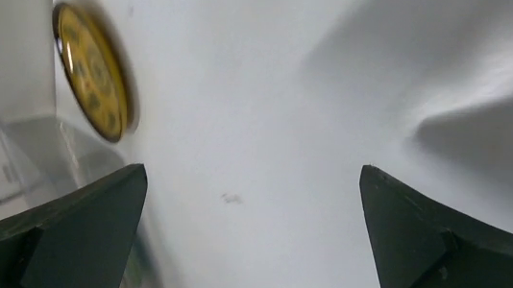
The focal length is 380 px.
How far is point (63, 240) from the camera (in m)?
0.091
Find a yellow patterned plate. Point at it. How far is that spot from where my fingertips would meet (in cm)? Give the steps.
Where the fingertips would meet: at (251, 175), depth ≈ 14.9 cm
Yellow patterned plate: at (89, 61), depth ≈ 40.3 cm
Forward = object depth - fingertip depth = 40.3 - 14.9 = 25.4 cm
Right of the fingertips ≈ -18.3 cm
Down from the fingertips ≈ -8.9 cm
Straight-line distance = sqrt(forward^2 + right^2 + down^2) = sqrt(25.4^2 + (-18.3)^2 + (-8.9)^2) = 32.5 cm
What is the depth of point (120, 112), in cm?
36.6
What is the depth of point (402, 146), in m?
0.159
